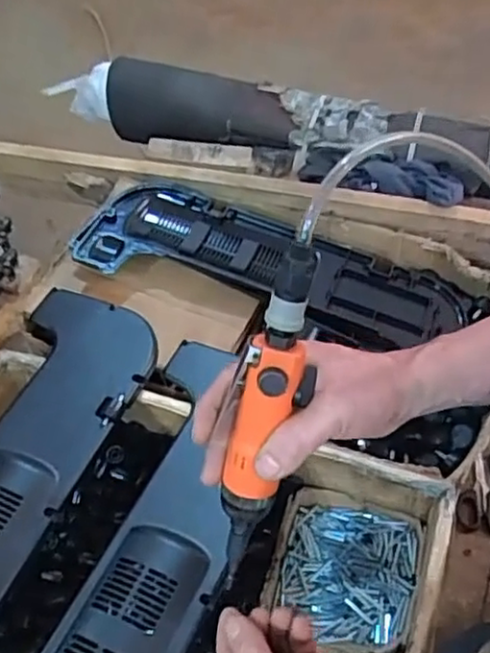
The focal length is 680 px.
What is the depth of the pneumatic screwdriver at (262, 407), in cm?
47.4
